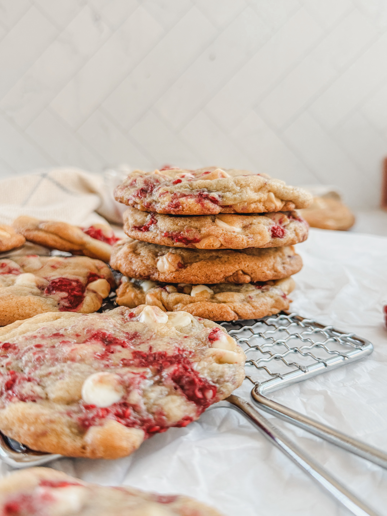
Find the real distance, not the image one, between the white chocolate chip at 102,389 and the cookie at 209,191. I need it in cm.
10.8 cm.
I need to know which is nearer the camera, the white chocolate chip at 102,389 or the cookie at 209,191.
The white chocolate chip.
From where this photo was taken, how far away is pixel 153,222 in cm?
28.5 cm.
